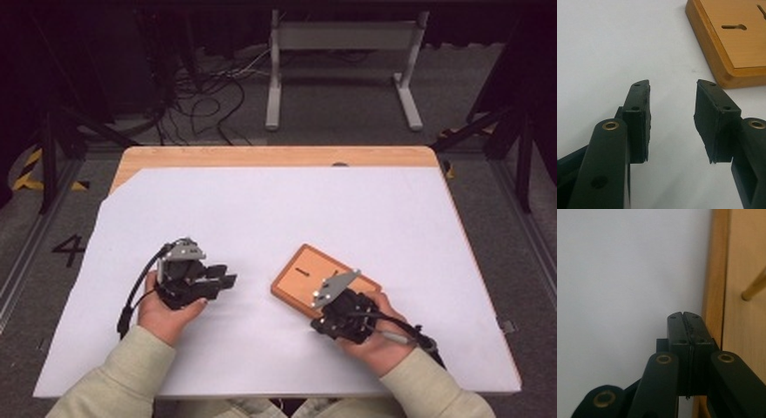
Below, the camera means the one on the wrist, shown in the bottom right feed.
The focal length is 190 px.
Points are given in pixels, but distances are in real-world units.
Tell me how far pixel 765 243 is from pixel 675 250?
59 mm

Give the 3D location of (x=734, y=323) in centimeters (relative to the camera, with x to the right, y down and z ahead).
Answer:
(3.3, 0.5, 8.5)

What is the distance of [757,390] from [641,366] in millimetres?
77

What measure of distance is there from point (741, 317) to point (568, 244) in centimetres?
12.7

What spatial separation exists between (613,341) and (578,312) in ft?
0.101

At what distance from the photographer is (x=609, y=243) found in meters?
0.136

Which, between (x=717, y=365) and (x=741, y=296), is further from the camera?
(x=741, y=296)

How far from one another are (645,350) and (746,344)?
60mm

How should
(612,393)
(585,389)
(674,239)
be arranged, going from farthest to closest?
(674,239) → (585,389) → (612,393)

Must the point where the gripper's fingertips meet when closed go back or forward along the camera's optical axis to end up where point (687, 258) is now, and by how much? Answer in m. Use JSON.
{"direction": "forward", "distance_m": 0.020}

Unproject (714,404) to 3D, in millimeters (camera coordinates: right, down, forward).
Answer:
(19, 31, 65)

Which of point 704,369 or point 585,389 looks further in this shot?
point 585,389

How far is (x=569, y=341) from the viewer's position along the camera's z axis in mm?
122

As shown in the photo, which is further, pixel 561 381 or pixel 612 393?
pixel 561 381

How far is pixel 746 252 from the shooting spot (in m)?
0.092

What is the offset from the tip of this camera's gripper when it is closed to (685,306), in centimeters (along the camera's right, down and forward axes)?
(0.4, -1.1, 1.3)

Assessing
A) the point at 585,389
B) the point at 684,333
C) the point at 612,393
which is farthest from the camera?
the point at 585,389

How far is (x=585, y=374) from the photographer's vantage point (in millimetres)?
116

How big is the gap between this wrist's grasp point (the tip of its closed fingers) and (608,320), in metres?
0.047

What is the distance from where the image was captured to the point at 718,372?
2.38 inches

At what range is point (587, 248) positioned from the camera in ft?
0.447

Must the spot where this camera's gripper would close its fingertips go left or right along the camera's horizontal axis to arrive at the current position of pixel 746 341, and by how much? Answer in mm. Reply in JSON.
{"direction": "right", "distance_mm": 26}

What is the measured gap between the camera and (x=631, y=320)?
12.3 centimetres

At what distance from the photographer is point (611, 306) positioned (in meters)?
0.126

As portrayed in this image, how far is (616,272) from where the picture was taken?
13.1 cm

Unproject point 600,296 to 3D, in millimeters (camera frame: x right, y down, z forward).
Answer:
(-41, -11, 128)

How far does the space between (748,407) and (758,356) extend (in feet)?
0.140
